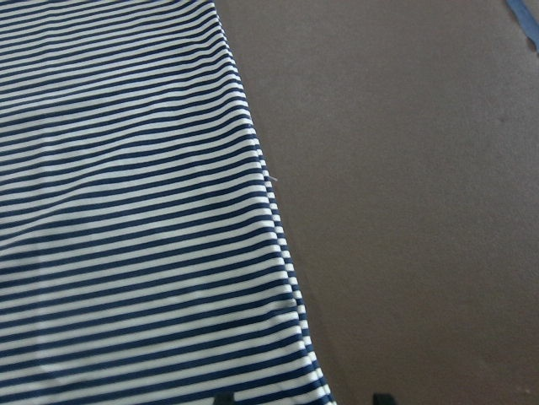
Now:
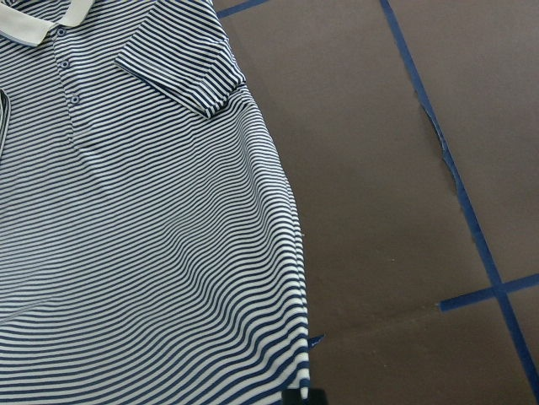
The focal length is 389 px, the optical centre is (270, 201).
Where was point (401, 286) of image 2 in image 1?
out of view
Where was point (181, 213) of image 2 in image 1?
out of view
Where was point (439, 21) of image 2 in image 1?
out of view
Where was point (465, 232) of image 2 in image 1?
out of view
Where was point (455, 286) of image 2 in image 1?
out of view
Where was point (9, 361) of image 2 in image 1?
out of view
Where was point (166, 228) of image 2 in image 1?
out of view
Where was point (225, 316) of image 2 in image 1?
out of view
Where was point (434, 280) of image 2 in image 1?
out of view
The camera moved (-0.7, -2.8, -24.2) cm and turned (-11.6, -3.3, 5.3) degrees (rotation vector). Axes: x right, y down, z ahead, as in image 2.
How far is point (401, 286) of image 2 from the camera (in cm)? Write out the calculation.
In image 1: out of view, so can't triangulate
Depth ≈ 39.7 cm
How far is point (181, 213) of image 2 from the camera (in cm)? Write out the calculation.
In image 1: out of view, so can't triangulate
Depth ≈ 35.8 cm
